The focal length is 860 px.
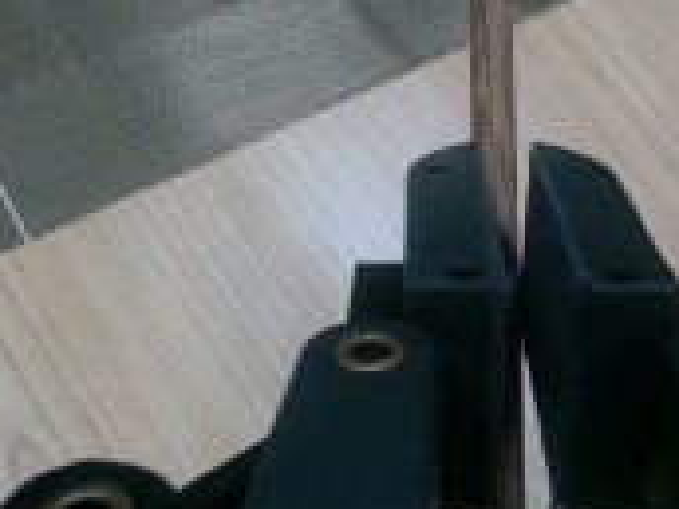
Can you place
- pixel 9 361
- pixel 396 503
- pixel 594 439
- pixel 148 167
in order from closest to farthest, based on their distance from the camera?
pixel 396 503 < pixel 594 439 < pixel 9 361 < pixel 148 167

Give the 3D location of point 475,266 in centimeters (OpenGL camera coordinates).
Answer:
(1.3, -0.1, -8.1)

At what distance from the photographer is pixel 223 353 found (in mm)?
225

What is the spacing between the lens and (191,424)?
0.216 m

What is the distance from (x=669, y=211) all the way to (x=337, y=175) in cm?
10.2

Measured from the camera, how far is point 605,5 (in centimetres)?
29.7

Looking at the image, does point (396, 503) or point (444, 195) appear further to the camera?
point (444, 195)

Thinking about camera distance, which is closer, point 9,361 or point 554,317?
point 554,317

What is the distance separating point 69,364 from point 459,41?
158mm

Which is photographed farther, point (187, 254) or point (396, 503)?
point (187, 254)

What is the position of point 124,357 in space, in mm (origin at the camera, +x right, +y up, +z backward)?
(-53, -25, -223)

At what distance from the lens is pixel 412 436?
6.4 centimetres

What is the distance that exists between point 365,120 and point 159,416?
0.106 m

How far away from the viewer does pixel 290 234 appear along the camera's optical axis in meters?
0.242

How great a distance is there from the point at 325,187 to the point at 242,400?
67mm

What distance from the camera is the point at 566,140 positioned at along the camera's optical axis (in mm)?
266

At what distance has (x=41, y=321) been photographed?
225 mm

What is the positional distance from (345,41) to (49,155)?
0.098 meters

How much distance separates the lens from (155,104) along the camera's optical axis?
0.852ft

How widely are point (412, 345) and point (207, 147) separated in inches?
7.42

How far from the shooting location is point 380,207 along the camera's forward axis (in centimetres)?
24.9

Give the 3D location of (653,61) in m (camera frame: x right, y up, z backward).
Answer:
(0.109, 0.067, -0.285)

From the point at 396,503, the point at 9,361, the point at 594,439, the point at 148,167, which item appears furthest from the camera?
the point at 148,167
